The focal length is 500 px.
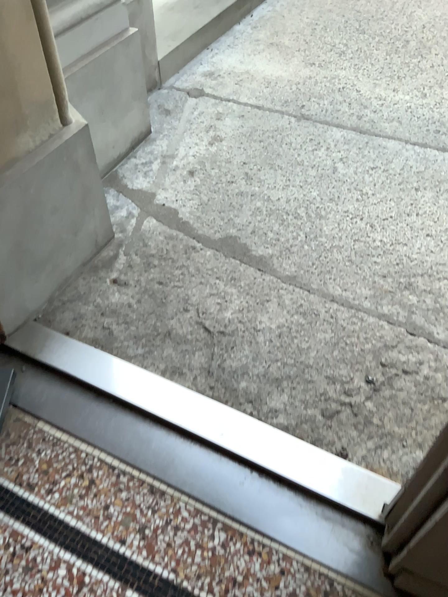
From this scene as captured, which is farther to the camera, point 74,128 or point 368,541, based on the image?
point 74,128

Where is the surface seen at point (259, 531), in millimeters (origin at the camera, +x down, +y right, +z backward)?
(574, 86, -1196)

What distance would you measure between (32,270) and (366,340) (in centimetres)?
107

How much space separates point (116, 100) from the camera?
206cm

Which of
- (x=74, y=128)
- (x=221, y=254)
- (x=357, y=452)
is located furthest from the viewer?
(x=221, y=254)

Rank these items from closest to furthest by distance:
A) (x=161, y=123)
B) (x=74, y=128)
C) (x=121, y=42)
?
(x=74, y=128) → (x=121, y=42) → (x=161, y=123)

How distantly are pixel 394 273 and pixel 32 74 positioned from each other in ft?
4.32

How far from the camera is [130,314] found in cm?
166

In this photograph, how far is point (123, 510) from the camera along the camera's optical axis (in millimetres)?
1230

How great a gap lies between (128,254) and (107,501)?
0.91m

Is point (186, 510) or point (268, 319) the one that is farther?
point (268, 319)

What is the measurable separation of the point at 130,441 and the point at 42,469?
235 mm

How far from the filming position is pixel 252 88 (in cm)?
275

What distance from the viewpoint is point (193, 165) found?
2264 millimetres

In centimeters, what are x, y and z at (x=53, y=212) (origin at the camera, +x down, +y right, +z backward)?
(-25, -52, -154)

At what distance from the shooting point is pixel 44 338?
1579 mm

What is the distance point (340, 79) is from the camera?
281 cm

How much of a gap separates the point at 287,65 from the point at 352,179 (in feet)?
3.79

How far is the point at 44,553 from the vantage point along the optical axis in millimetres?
1171

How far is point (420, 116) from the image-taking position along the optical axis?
252 cm

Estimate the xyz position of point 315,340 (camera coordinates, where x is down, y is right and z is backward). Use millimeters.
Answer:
(153, 292, -1586)

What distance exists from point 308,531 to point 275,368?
0.47 metres

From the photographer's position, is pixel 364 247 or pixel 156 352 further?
pixel 364 247
